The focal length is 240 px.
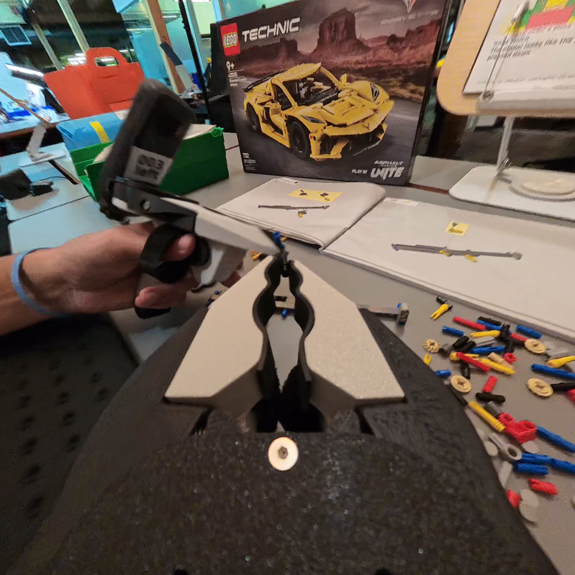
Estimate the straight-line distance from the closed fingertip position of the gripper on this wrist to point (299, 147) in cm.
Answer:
44.7

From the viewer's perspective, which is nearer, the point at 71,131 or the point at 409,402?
the point at 409,402

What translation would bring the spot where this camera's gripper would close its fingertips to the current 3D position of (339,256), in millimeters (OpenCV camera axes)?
(68, -25, 157)

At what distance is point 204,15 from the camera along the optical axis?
14.813ft

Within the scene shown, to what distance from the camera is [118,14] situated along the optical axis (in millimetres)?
4616

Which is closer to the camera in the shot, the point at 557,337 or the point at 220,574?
the point at 220,574

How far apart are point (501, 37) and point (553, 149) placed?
2842 mm

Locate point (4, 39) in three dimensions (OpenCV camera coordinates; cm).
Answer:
(-479.4, -420.9, 409.3)

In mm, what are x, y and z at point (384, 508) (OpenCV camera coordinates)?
(17, 39, 42)

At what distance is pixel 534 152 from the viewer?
2.108 m

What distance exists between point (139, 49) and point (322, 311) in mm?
6895

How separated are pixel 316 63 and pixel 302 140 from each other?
0.116 meters

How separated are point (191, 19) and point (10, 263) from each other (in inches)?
263.92

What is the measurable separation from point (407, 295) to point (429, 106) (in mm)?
2734

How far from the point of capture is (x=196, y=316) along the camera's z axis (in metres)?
0.092

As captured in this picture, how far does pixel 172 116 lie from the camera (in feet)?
0.684

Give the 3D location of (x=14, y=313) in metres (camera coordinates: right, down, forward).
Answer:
(-0.240, 0.023, 0.212)

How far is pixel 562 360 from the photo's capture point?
18.1cm

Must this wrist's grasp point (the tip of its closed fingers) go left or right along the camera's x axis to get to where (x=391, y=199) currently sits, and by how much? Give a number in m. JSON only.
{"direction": "right", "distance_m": 0.176}

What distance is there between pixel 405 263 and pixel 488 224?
0.481 ft

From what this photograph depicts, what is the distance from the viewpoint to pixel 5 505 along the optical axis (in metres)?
0.142

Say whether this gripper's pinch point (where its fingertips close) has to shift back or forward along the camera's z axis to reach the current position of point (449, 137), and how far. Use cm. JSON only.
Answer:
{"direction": "forward", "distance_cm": 171.4}

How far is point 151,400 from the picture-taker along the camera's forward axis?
6.4 centimetres

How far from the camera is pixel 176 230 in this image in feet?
0.604

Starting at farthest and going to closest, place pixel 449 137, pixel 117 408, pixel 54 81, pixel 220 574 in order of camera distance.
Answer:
pixel 449 137 > pixel 54 81 > pixel 117 408 > pixel 220 574

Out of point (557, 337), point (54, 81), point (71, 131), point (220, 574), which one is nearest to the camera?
point (220, 574)

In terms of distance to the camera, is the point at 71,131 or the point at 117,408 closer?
the point at 117,408
